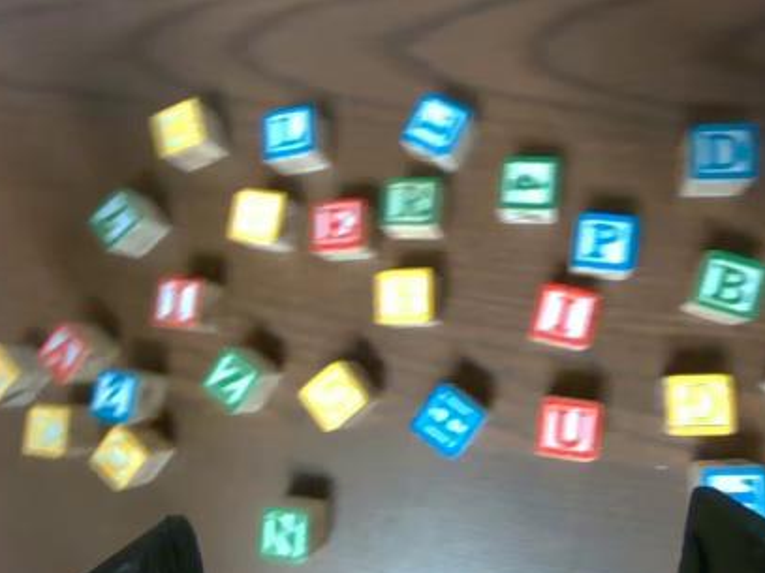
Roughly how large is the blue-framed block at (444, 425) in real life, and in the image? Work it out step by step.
Physical size ≈ 3.3 cm
Opposite edges: (431, 444), (467, 396)
Size in pixels = √((467 − 431)² + (444 − 396)²) = 60 px
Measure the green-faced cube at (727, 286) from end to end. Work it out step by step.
Physical size ≈ 3.5 cm
Opposite edges: (717, 322), (737, 255)
Size in pixels = √((737 − 717)² + (322 − 255)²) = 70 px
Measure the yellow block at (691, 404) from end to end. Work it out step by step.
Physical size ≈ 3.3 cm
Opposite edges: (666, 404), (733, 404)
Size in pixels = 733 − 666 = 67 px
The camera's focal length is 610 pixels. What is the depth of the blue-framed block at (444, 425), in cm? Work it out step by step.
Depth = focal length × physical size ÷ size in pixels = 610 × 3.3 ÷ 60 = 33.5 cm
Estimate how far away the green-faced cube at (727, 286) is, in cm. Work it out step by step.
Depth = focal length × physical size ÷ size in pixels = 610 × 3.5 ÷ 70 = 30.5 cm
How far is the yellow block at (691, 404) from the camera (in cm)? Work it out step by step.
Depth = focal length × physical size ÷ size in pixels = 610 × 3.3 ÷ 67 = 30.0 cm
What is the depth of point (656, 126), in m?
0.35
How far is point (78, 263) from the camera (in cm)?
43.3
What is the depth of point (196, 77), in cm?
42.4
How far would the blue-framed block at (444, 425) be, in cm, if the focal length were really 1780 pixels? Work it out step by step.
Depth = focal length × physical size ÷ size in pixels = 1780 × 3.3 ÷ 60 = 97.9 cm
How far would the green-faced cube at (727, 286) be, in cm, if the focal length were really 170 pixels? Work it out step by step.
Depth = focal length × physical size ÷ size in pixels = 170 × 3.5 ÷ 70 = 8.5 cm
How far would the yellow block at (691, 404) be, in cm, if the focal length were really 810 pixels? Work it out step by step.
Depth = focal length × physical size ÷ size in pixels = 810 × 3.3 ÷ 67 = 39.9 cm
